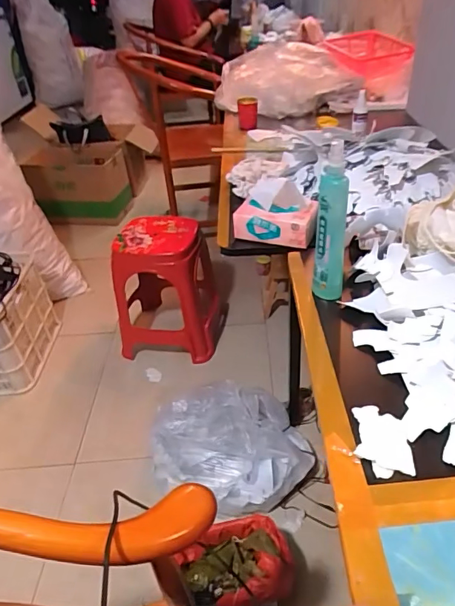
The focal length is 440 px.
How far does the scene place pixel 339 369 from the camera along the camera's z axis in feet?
1.82

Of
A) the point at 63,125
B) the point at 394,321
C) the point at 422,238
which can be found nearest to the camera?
the point at 394,321

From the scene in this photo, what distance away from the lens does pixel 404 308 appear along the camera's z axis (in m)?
0.56

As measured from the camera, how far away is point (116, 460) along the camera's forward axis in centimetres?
131.4

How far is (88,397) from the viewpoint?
1.55 meters

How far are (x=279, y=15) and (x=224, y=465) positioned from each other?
1.96 meters

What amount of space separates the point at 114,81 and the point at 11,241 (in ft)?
4.56

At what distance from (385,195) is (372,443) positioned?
480 mm

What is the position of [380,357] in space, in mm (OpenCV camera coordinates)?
(192, 69, 532)

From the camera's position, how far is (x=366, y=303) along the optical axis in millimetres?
617

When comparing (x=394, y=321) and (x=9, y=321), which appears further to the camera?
(x=9, y=321)

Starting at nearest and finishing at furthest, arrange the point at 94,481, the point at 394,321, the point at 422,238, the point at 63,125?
the point at 394,321
the point at 422,238
the point at 94,481
the point at 63,125

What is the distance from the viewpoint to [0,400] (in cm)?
148.6

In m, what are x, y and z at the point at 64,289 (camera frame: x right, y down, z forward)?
(-0.628, -0.047, 1.833)

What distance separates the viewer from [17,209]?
1587 mm

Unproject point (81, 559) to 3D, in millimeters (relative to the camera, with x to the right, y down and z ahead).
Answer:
(-143, 257, 446)

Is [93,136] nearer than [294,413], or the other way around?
[294,413]

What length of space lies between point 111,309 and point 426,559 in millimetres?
1715

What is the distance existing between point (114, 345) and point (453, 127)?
1359 millimetres

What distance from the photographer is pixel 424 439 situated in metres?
0.43

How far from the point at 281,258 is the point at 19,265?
0.89 meters

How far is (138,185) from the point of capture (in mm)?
2483

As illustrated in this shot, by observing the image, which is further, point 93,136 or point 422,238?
point 93,136
